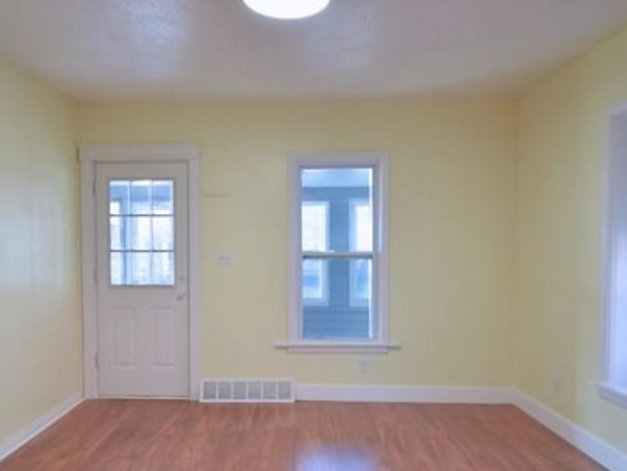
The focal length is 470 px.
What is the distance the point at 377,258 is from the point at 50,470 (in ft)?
9.04

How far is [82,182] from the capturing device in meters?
3.80

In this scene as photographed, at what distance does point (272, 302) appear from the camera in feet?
12.7

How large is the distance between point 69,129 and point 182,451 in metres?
2.64

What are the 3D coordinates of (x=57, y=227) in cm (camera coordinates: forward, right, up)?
(344, -195, 5)

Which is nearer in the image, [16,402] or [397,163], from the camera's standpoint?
[16,402]

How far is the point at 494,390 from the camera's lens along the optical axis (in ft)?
12.8

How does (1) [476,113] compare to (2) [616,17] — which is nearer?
(2) [616,17]

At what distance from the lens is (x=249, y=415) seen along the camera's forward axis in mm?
3446

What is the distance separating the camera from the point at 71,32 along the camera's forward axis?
102 inches

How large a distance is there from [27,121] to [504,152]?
140 inches

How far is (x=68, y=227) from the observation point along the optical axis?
360cm

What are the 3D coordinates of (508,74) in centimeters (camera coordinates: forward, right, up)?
(347, 132, 108)

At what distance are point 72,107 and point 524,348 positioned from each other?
4075 millimetres

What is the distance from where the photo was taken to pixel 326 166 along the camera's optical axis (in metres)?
3.98

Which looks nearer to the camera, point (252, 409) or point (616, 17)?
point (616, 17)

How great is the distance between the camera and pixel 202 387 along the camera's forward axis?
3748 millimetres

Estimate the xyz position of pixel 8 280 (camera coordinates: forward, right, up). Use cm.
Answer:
(280, -193, -29)

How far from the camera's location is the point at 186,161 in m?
3.86

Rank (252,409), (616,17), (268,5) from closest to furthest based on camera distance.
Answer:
1. (268,5)
2. (616,17)
3. (252,409)

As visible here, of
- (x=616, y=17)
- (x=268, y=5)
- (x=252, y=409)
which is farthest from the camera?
(x=252, y=409)

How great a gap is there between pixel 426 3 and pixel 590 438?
266 cm

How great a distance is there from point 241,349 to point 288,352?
0.39m
